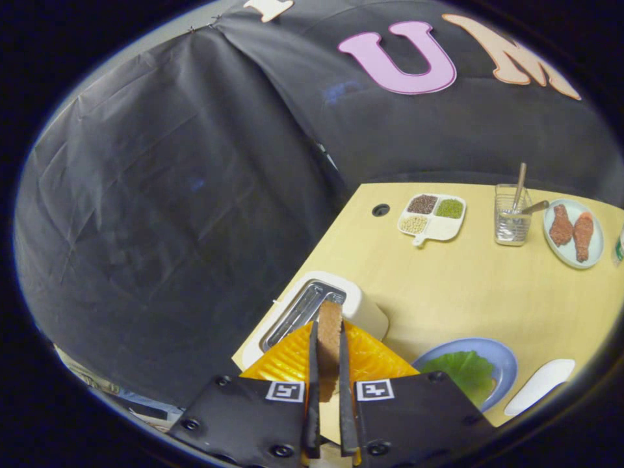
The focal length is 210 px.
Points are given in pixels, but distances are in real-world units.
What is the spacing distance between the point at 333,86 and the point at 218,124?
1.266 feet

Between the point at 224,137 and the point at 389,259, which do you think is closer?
the point at 389,259

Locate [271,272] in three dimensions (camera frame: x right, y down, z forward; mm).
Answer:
(-149, 157, 754)

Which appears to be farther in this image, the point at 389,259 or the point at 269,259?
the point at 269,259

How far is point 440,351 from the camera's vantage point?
0.227 meters

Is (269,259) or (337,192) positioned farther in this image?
(337,192)

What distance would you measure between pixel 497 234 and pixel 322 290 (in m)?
0.366

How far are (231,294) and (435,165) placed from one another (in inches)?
32.47

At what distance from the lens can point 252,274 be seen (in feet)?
2.339

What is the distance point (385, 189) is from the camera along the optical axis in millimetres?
662

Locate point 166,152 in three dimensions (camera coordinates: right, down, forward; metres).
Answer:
(-0.451, -0.288, 0.489)

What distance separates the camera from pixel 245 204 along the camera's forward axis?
675 mm

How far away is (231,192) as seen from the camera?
64.1cm

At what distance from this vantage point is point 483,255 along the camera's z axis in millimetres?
322

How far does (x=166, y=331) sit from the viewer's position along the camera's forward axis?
51.5 centimetres

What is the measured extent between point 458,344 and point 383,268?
253 millimetres

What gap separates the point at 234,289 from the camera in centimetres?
67.5

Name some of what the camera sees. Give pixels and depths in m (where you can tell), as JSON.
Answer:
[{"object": "white tray", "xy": [540, 385]}, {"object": "wooden table", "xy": [468, 286], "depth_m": 0.301}, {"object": "blue plate", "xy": [504, 364]}, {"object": "leafy greens", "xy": [465, 372], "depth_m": 0.180}, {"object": "white toaster", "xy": [358, 305], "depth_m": 0.237}]
